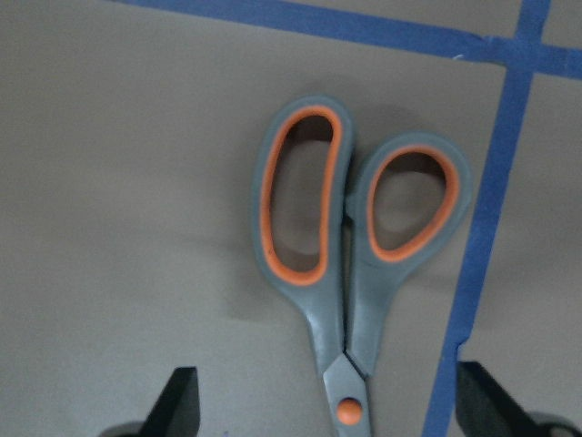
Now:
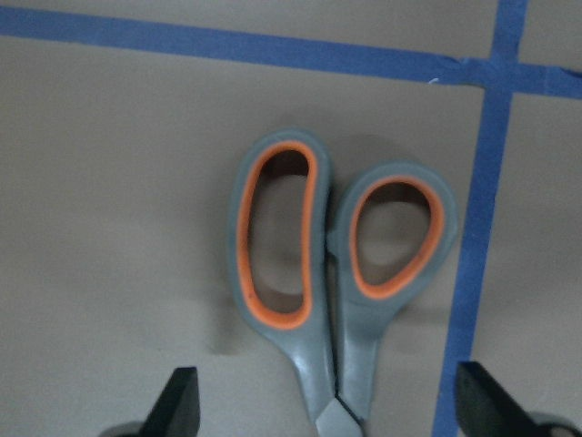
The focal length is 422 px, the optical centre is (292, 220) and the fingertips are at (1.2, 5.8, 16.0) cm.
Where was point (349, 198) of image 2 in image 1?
[370, 164]
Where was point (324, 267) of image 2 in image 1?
[341, 228]
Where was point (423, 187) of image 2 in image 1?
[441, 158]
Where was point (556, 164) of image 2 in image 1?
[571, 144]
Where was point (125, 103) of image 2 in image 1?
[160, 63]
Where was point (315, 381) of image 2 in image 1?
[325, 336]
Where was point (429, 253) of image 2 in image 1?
[442, 222]
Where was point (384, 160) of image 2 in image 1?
[405, 130]
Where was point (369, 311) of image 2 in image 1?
[381, 274]
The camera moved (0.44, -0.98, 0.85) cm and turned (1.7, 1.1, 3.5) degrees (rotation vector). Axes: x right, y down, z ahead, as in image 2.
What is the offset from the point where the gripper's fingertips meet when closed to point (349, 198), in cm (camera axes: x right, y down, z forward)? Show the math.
Same point in image 1: (370, 164)
Lens distortion: small
With the camera's turn undone = (370, 164) rotated by (-1.7, -1.1, -3.5) degrees = (358, 172)
Disparity in y = 172 - 198 = -26 px
Pixels from centre = 172 - 220 = -48 px
Depth = (focal length * move down - pixels from centre * move ahead) / disparity = (422 * (-0.98) - (-48) * 0.85) / (-26) = (-413.56 - (-40.8)) / (-26) = -372.76 / (-26) = 14.3 cm
Right of the camera = (x - centre x) * depth / focal length = (349 - 292) * 14.3 / 422 = 1.9 cm
Down from the camera = (y - centre y) * depth / focal length = (198 - 220) * 14.3 / 422 = -0.7 cm
From the fingertips = (right, down, depth) - fingertips = (1.9, -0.7, 14.3) - (1.2, 5.8, 16.0) = (0.7, -6.5, -1.7) cm
Between the fingers? no
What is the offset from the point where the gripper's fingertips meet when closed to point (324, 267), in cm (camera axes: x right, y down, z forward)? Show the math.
Same point in image 1: (341, 228)
Lens distortion: small
With the camera's turn undone = (341, 228) rotated by (-1.7, -1.1, -3.5) degrees = (334, 238)
Disparity in y = 238 - 267 = -29 px
Pixels from centre = 238 - 220 = 18 px
Depth = (focal length * move down - pixels from centre * move ahead) / disparity = (422 * (-0.98) - 18 * 0.85) / (-29) = (-413.56 - 15.3) / (-29) = -428.86 / (-29) = 14.8 cm
Right of the camera = (x - centre x) * depth / focal length = (324 - 292) * 14.8 / 422 = 1.1 cm
Down from the camera = (y - centre y) * depth / focal length = (267 - 220) * 14.8 / 422 = 1.6 cm
From the fingertips = (right, down, depth) - fingertips = (1.1, 1.6, 14.8) - (1.2, 5.8, 16.0) = (-0.1, -4.2, -1.2) cm
Between the fingers? no
